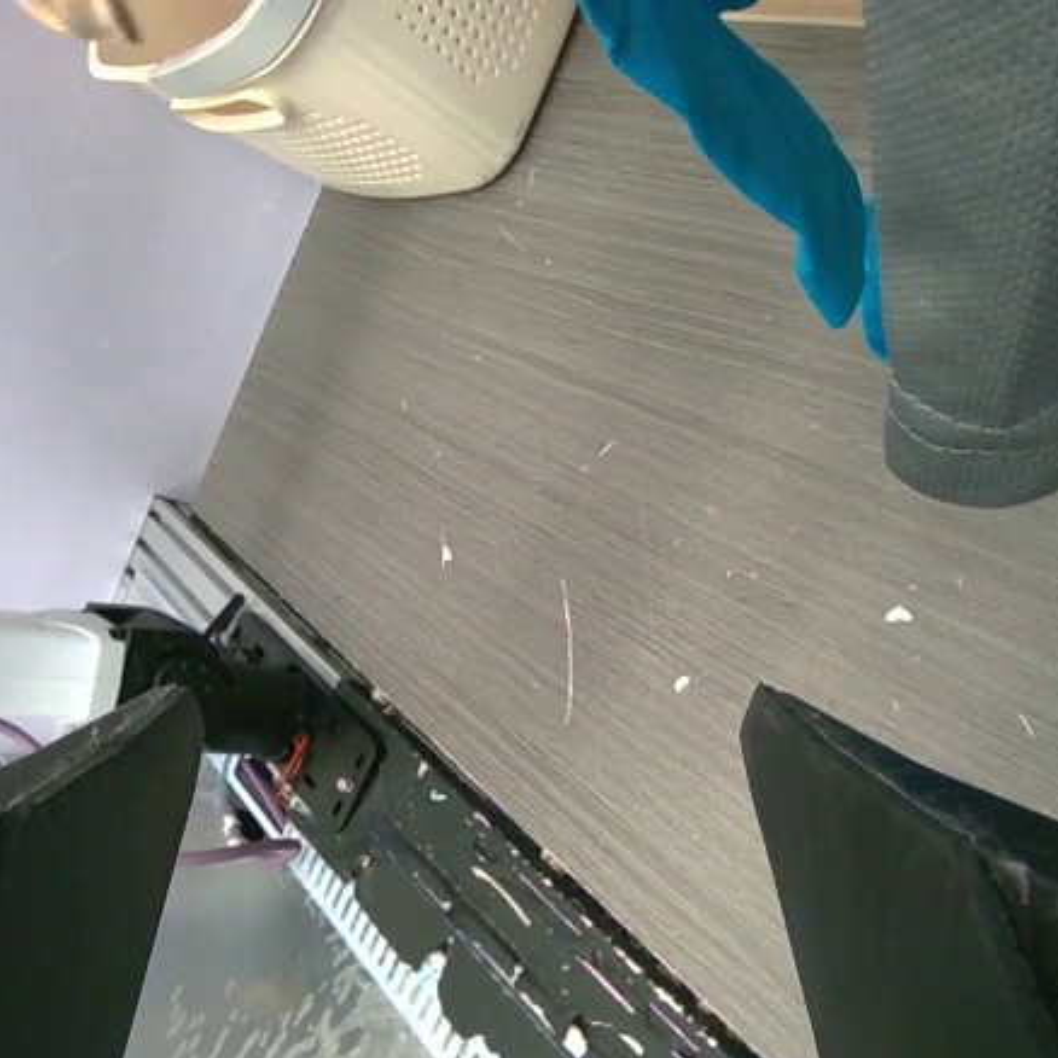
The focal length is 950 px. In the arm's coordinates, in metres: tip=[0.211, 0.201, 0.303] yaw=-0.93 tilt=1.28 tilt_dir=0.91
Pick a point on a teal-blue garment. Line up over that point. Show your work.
Teal-blue garment: pixel (750, 119)
Where the gripper would land: (997, 810)
Offset right in the image ~ 0.043 m (measured in the arm's xy plane; from this camera angle, the point appears left of the landing spot)
Offset up in the image ~ 0.109 m
Image right, in the arm's axes = (cos(yaw), sin(yaw)) = (cos(-0.93), sin(-0.93)) = (0.598, -0.802)
Image up, in the arm's axes = (-sin(yaw), cos(yaw)) = (0.802, 0.598)
Move = offset right * image right + offset up * image up = 0.043 * (0.598, -0.802) + 0.109 * (0.802, 0.598) = (0.113, 0.031) m
Goal = tip + move = (0.211, 0.201) + (0.113, 0.031) = (0.324, 0.232) m
Length of the move = sqrt(0.113**2 + 0.031**2) = 0.117 m
Lined up to begin with (within 0.02 m)? 0.117 >= 0.02, so no
